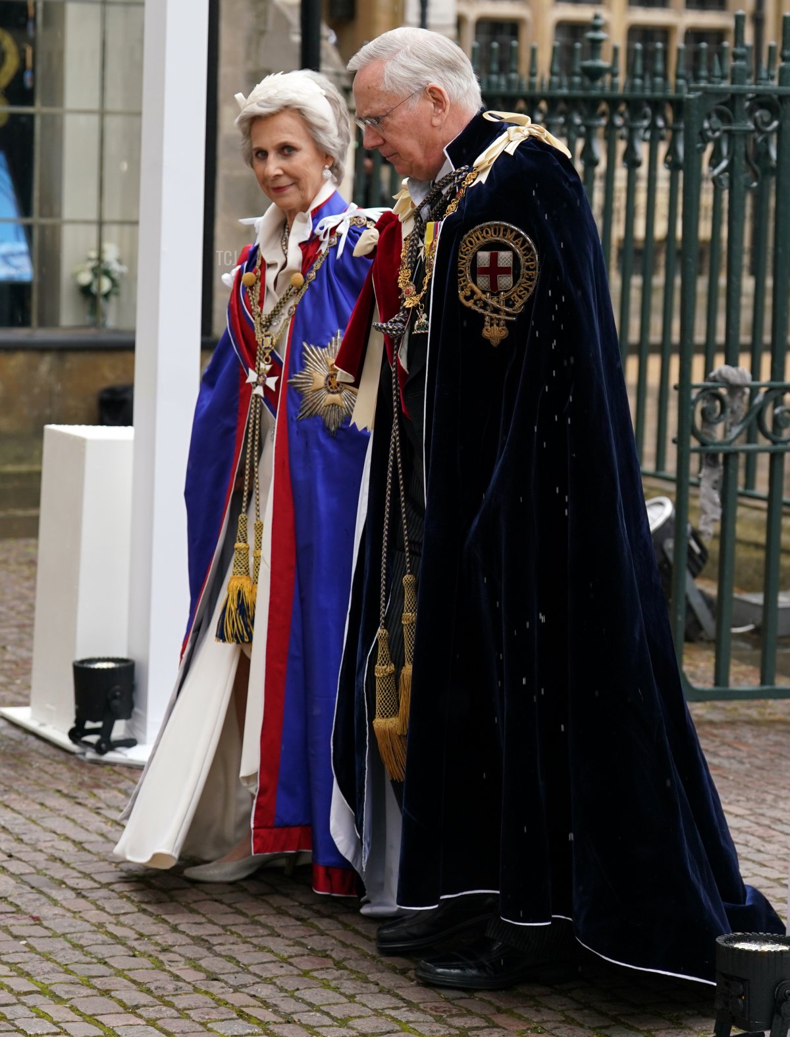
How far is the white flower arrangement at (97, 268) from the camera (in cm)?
1064.1
